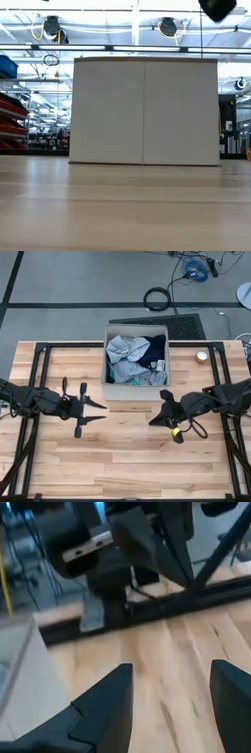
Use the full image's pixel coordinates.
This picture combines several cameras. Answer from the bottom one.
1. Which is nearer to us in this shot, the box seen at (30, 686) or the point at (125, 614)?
The box seen at (30, 686) is nearer.
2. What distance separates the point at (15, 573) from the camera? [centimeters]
That's 263.9 centimeters.
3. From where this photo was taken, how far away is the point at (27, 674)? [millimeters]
The depth is 320 millimeters.
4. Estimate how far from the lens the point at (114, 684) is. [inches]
3.3 inches from the camera.
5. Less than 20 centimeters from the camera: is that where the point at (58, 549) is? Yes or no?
No.
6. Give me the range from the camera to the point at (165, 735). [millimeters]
Roughly 439 millimeters.
